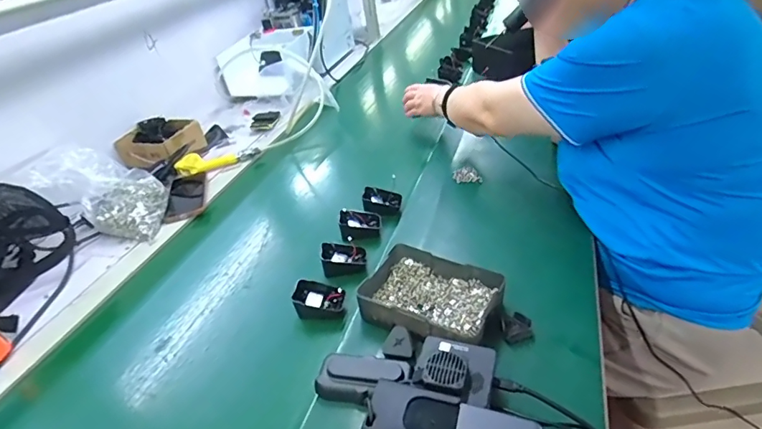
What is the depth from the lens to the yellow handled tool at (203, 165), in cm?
102.6
